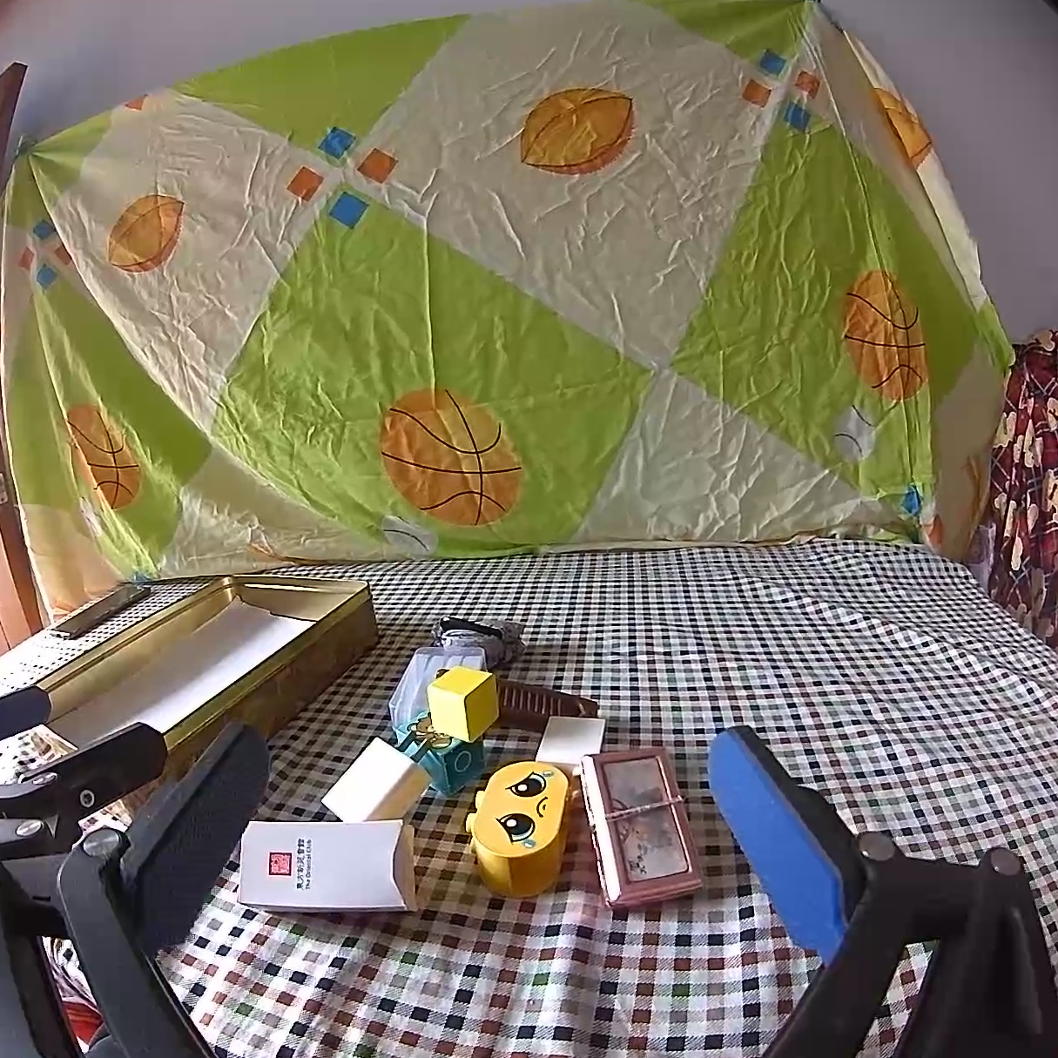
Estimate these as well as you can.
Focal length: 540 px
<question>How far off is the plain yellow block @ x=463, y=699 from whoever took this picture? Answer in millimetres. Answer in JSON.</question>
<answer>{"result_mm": 262}</answer>
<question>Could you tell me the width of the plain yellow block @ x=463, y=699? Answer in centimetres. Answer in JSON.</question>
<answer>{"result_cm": 3.6}</answer>
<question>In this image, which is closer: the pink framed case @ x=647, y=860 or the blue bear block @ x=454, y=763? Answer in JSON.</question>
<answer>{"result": "pink framed case"}</answer>
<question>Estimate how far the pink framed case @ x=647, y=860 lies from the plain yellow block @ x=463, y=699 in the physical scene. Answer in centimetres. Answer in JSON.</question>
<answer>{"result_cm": 11.9}</answer>
